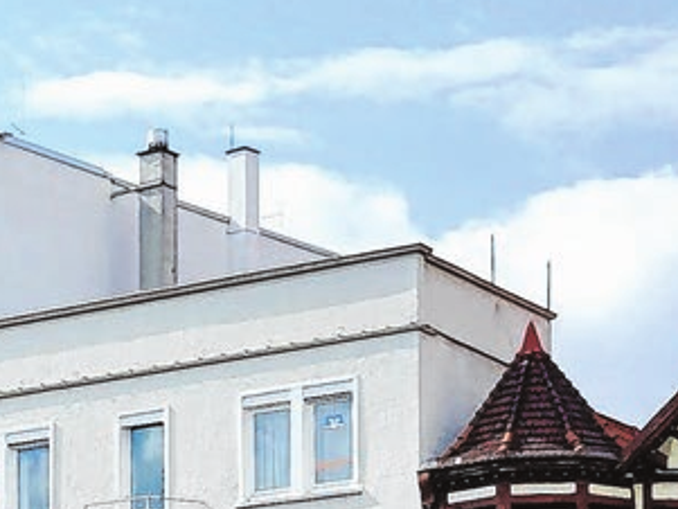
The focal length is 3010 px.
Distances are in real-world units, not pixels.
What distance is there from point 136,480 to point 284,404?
2.35 metres

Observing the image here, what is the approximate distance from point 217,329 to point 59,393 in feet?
7.88

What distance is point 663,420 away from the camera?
33552mm

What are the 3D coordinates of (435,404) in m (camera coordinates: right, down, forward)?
(1.11, 1.72, 34.55)

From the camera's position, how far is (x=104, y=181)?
134 ft

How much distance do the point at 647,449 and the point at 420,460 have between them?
102 inches

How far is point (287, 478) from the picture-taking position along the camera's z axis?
116 feet

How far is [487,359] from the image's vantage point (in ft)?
117

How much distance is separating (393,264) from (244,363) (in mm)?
2283

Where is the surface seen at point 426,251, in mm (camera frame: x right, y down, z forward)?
(1005, -40, 34526)

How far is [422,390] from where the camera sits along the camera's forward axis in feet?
113

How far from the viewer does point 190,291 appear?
3627 centimetres

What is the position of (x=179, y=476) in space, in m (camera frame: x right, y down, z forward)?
(-1.90, 2.65, 36.05)

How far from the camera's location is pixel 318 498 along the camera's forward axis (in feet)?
114

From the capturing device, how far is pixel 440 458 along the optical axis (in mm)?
34115

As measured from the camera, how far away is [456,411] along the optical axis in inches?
1373

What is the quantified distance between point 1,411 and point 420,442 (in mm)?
6021
